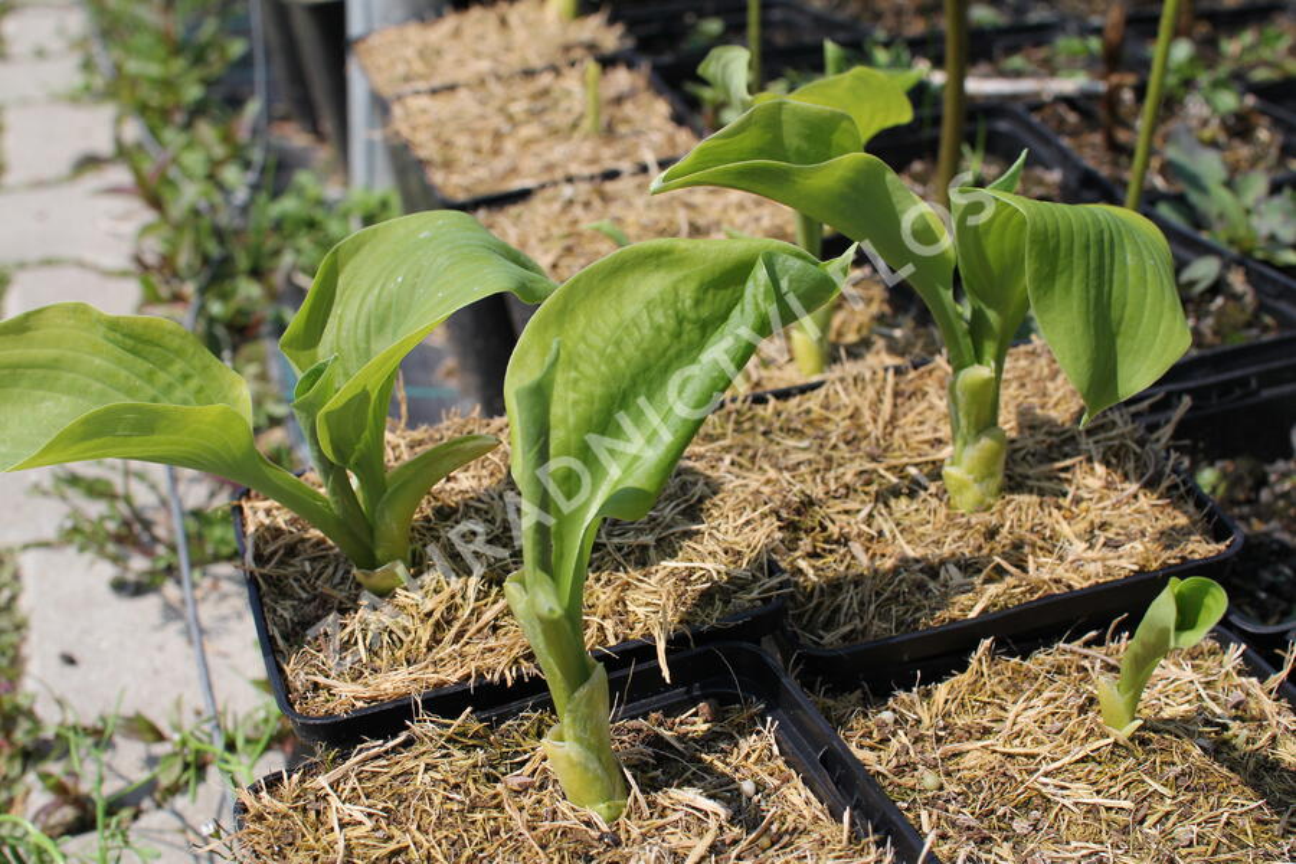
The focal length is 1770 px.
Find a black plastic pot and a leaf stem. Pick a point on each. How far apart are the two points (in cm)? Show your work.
Black plastic pot: pixel (470, 690), depth ≈ 34.8 cm
Leaf stem: pixel (815, 320), depth ≈ 45.0 cm
Gap across the image ≈ 11.1 cm
Depth gap = 45.0 - 34.8 = 10.2 cm
Distance = √(gap across the image² + depth gap²) = √(11.1² + 10.2²) = 15.1 cm
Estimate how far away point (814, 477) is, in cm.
40.4
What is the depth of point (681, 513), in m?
0.388
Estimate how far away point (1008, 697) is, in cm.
36.3
